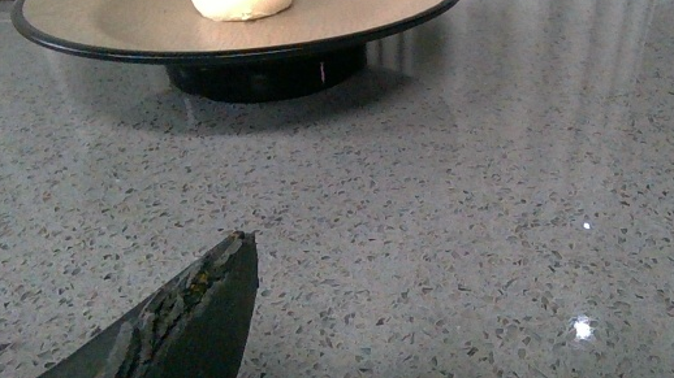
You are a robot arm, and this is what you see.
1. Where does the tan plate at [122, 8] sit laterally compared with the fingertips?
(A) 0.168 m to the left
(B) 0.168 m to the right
(A) 0.168 m to the left
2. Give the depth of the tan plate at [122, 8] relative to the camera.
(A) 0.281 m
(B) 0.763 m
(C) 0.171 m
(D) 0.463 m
(A) 0.281 m
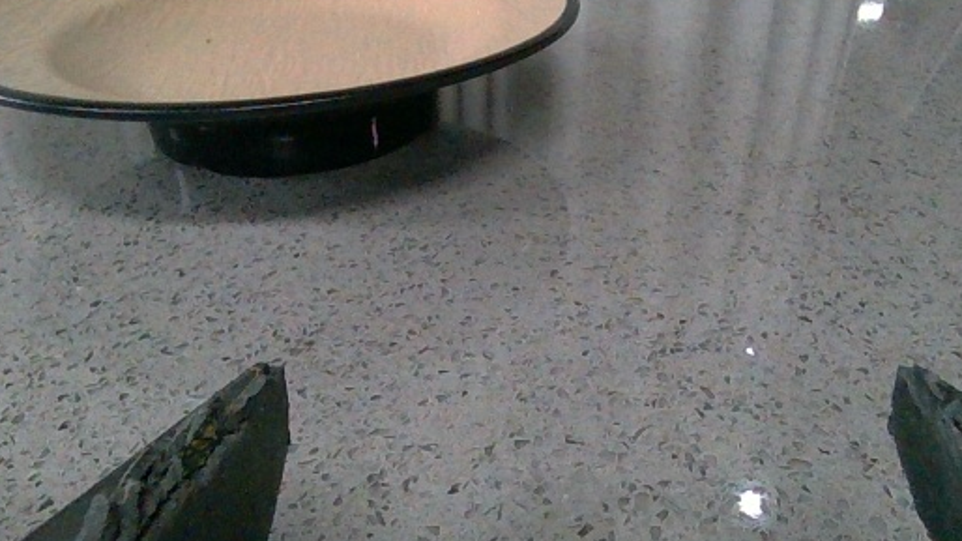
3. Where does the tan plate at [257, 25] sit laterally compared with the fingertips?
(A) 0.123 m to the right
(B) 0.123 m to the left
(B) 0.123 m to the left
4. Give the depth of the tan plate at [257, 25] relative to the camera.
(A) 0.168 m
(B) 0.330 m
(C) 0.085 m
(B) 0.330 m
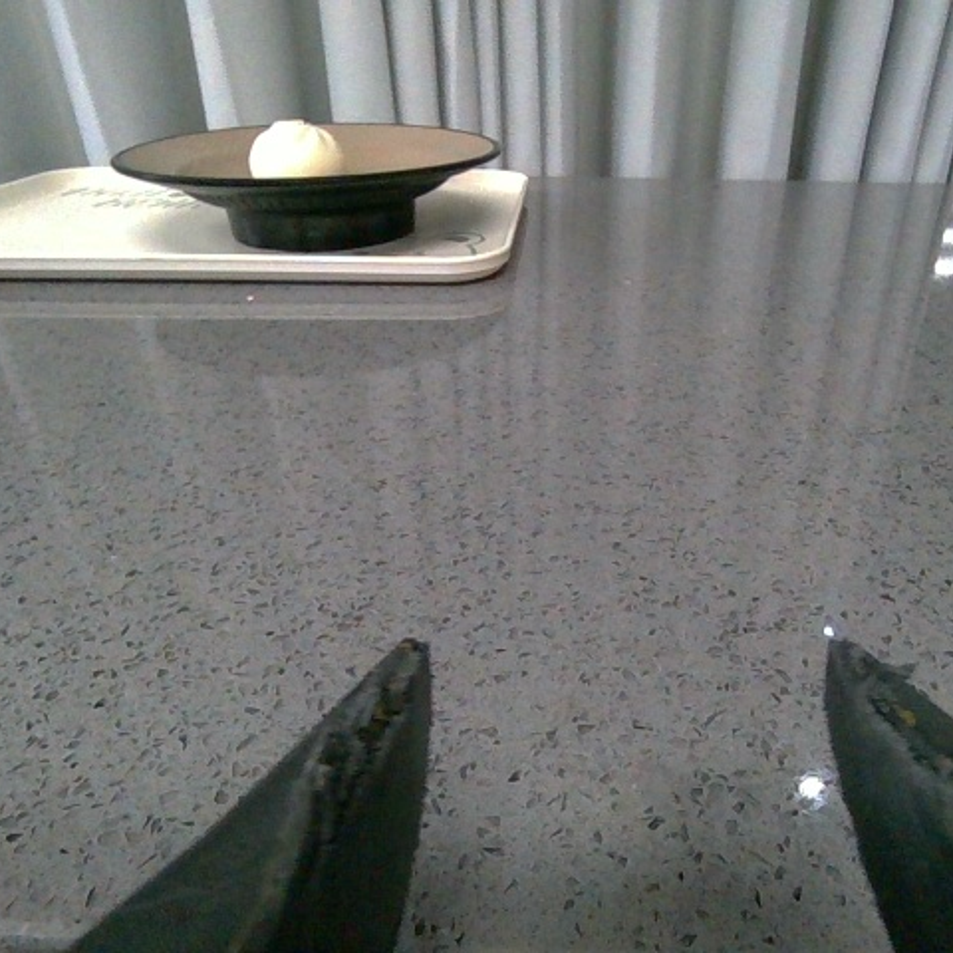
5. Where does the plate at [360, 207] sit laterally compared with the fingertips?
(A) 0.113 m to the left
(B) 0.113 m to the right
(A) 0.113 m to the left
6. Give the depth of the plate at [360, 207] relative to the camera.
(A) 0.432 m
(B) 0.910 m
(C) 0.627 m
(A) 0.432 m
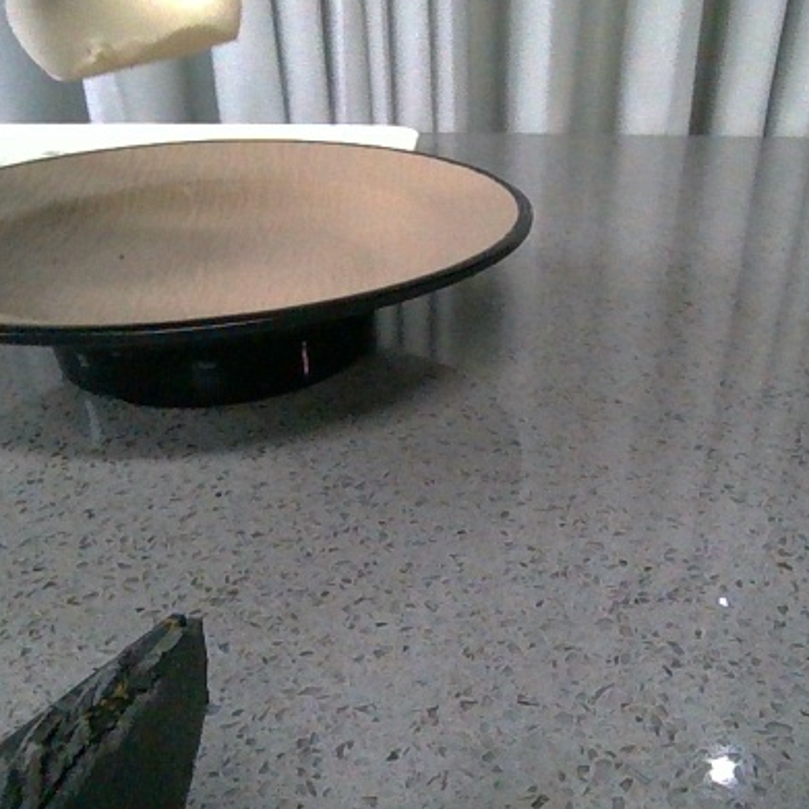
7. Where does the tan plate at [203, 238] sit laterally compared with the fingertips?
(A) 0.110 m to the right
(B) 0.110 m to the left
(B) 0.110 m to the left
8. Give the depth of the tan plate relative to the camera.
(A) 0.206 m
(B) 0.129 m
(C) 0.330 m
(C) 0.330 m
